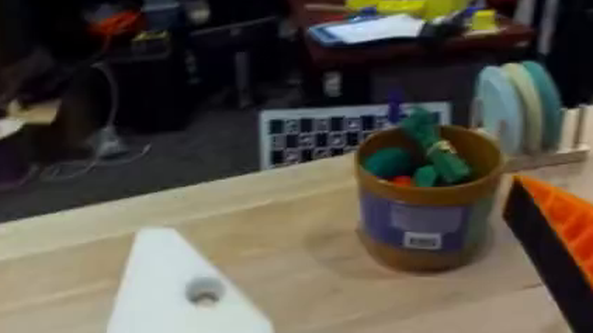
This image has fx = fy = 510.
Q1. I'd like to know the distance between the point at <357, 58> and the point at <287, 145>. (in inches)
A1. 17in

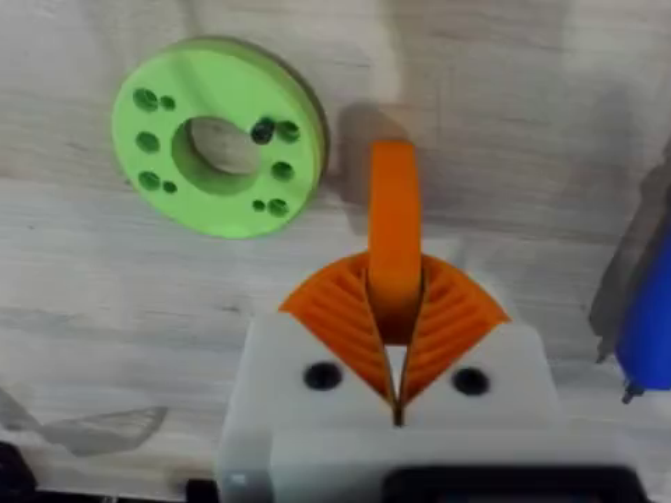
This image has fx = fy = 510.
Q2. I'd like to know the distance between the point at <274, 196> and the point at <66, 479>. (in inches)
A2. 14in

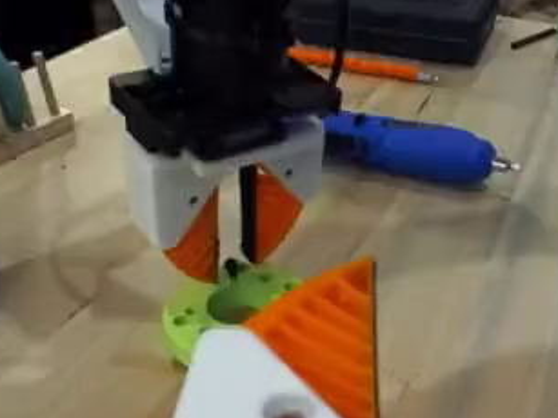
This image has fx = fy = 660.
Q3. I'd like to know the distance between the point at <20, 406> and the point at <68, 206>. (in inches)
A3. 8in

